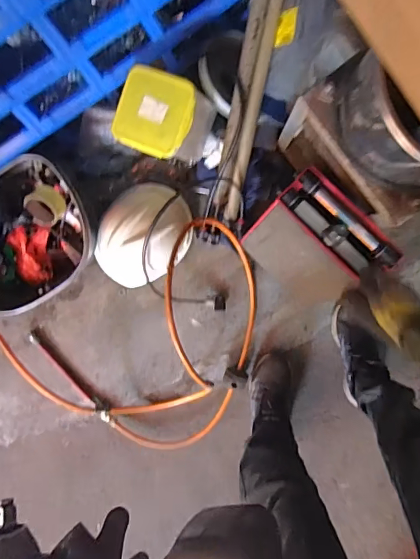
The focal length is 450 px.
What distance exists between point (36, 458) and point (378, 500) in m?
0.882

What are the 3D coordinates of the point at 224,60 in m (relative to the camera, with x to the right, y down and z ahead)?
(0.033, -0.488, 0.970)

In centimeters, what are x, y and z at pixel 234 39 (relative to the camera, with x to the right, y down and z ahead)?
(5.4, -52.8, 95.2)

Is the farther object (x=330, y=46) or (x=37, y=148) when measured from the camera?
(x=37, y=148)

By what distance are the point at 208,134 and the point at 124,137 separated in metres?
0.226

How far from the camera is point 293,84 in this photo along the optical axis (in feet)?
2.965

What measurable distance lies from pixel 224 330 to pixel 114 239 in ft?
1.228

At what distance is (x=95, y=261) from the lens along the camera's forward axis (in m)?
1.170

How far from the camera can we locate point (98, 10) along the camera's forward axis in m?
0.767

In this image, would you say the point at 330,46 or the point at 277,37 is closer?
the point at 330,46

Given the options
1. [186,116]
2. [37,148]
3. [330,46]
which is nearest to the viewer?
[330,46]

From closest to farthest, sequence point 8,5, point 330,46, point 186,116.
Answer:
point 8,5, point 330,46, point 186,116

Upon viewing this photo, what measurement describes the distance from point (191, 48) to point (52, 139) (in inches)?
15.66

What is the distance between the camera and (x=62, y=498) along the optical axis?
1238 mm

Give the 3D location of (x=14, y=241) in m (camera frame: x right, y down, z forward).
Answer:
(-0.466, -0.094, 1.086)

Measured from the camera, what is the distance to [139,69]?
2.817ft

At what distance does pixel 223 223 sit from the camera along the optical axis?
1094 mm

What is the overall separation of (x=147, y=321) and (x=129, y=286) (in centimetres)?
10.3

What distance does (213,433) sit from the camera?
1.233 meters

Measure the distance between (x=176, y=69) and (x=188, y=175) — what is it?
0.839ft

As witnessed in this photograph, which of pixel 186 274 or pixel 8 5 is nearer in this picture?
pixel 8 5

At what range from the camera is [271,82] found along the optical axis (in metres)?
0.960

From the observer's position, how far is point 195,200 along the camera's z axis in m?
1.145
